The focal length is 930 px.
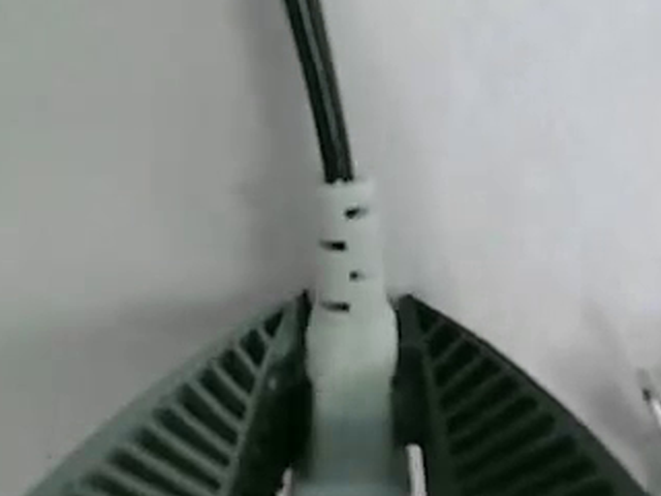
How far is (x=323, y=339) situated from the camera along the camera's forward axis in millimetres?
116

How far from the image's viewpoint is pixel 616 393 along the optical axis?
139 millimetres

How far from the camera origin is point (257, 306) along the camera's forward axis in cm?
14.2

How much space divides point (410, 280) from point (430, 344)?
19 millimetres

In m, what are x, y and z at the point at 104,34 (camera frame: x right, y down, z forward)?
(-0.030, -0.029, 0.125)

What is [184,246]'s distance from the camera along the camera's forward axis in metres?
0.138

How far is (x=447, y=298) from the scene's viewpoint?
13.5 centimetres

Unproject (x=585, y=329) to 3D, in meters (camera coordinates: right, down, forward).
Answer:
(0.037, 0.012, 0.134)

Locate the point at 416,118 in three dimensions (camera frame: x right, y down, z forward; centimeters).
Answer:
(1.1, -1.7, 12.3)

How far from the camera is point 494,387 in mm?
107

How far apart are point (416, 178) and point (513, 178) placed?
0.013 meters

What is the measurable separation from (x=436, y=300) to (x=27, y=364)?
0.065m

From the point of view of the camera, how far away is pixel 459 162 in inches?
4.91

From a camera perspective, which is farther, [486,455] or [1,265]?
[1,265]

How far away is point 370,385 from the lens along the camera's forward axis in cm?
11.7

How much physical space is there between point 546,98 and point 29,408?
9.4cm

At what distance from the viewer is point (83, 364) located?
149 mm
